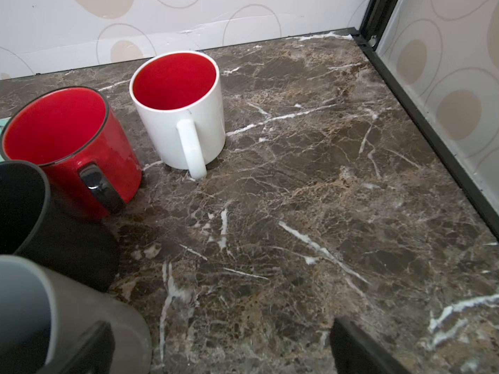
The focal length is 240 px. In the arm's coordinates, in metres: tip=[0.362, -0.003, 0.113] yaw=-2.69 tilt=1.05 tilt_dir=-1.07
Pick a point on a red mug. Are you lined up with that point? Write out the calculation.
Red mug: pixel (65, 133)
Spot straight below the gripper: (232, 345)
Gap right in the picture ≈ -0.155 m
Gap up in the picture ≈ 0.168 m
Picture right, in the arm's axes = (cos(yaw), sin(yaw)) = (cos(-2.69), sin(-2.69)) = (-0.900, -0.436)
Picture up, in the arm's axes = (-sin(yaw), cos(yaw)) = (0.436, -0.900)
Move = gap right · picture right + gap up · picture up = -0.155 · (-0.900, -0.436) + 0.168 · (0.436, -0.900) = (0.213, -0.084) m
Goal = tip + move = (0.362, -0.003) + (0.213, -0.084) = (0.575, -0.087) m
Distance to move = √(0.213² + (-0.084)²) = 0.229 m
Lined up (within 0.02 m)? 0.229 ≥ 0.02, so no
